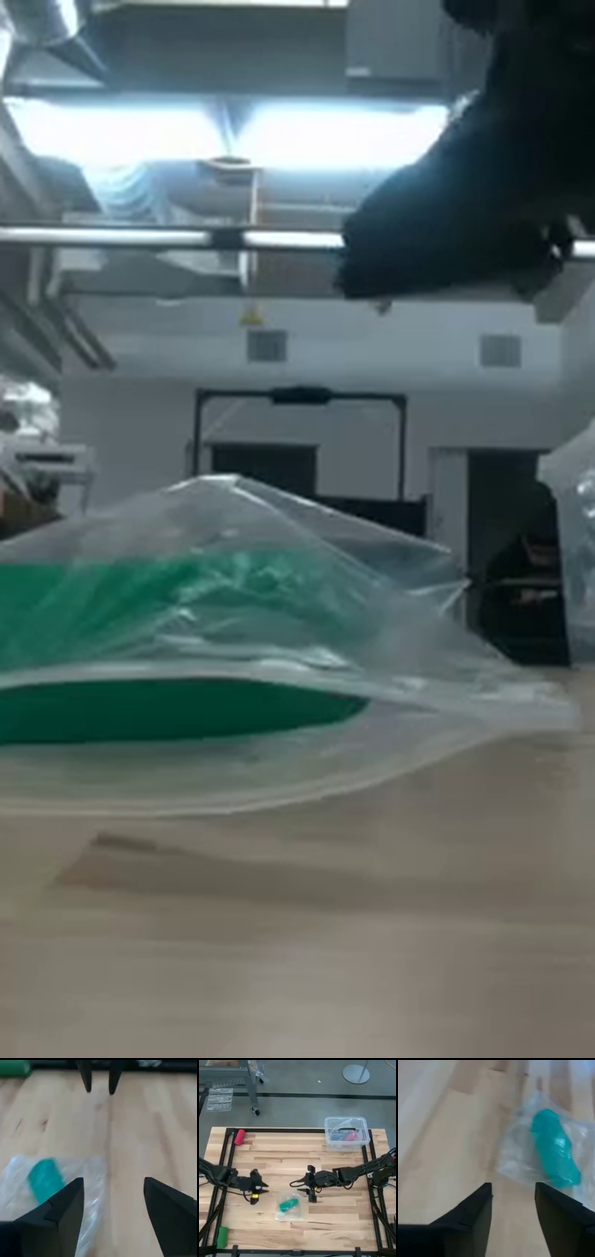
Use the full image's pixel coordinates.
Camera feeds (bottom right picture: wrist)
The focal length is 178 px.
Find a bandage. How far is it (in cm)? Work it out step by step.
Pixel: (555, 1156)
Edge pixels: (537, 1154), (570, 1143)
Apparent span = sqrt((570 - 537)^2 + (1154 - 1143)^2) = 35 px
Actual span: about 4.4 cm
Depth = focal length * actual span / apparent span = 178 * 4.4 / 35 = 22.4 cm
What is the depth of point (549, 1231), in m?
0.082
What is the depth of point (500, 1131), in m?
0.278
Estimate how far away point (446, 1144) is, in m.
0.250
